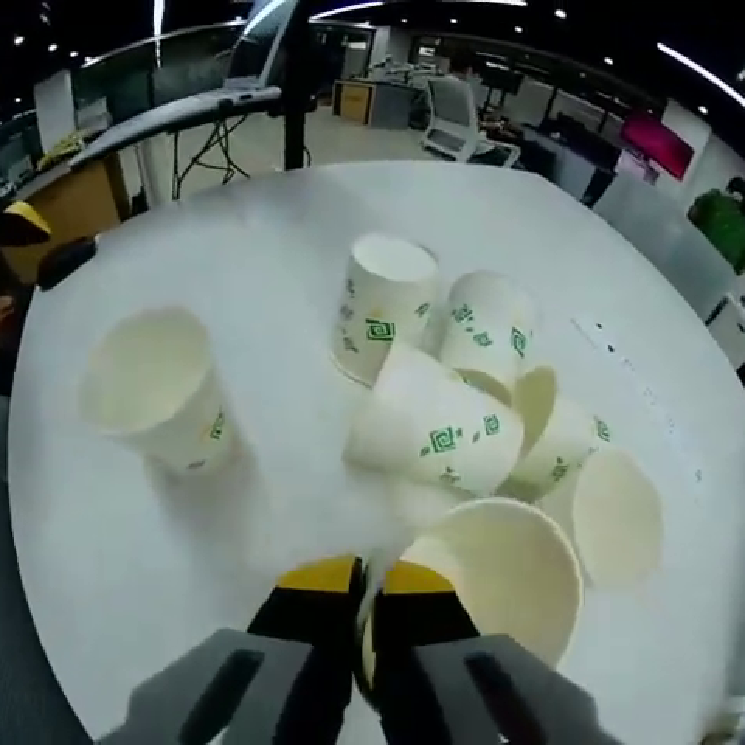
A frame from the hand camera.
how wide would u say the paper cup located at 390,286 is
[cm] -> 5.2
